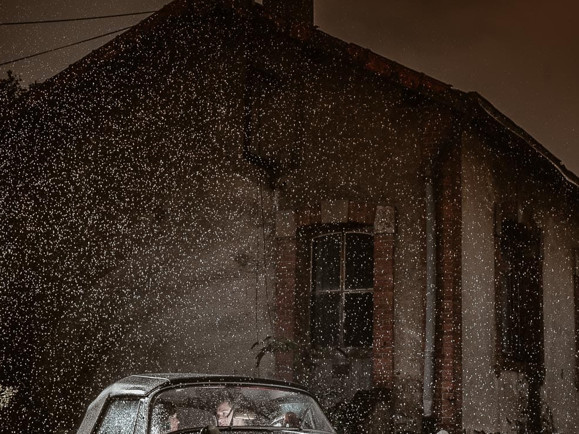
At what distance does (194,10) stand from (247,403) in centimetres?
720

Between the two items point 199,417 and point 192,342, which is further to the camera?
point 192,342

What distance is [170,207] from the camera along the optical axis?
13239 mm

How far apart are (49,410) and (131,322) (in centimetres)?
151

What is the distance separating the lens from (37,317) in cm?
1365

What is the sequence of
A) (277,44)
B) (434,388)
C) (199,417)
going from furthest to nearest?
(277,44) → (434,388) → (199,417)

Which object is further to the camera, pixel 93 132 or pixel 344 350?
pixel 93 132

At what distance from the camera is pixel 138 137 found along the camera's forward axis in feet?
45.2

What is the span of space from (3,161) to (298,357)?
5362 mm

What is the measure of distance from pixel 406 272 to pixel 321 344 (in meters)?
1.41

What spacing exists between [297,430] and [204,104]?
710 centimetres

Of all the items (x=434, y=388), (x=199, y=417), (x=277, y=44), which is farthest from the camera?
(x=277, y=44)

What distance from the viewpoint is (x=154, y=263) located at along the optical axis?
13.2 meters

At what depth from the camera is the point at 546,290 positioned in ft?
45.2

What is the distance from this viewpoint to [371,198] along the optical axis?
12005 mm

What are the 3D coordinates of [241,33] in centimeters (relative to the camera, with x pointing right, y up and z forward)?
(-61, 235, 1323)

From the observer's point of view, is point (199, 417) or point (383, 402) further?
point (383, 402)

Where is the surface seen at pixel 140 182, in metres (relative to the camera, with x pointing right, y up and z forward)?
(-1.94, 0.44, 13.57)

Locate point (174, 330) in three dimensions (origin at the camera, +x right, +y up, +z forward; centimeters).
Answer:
(-141, -140, 1276)

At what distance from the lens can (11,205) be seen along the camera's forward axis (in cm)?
1435

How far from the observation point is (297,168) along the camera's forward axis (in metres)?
12.5

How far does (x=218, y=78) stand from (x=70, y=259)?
10.2 ft

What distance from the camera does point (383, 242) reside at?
11.8m
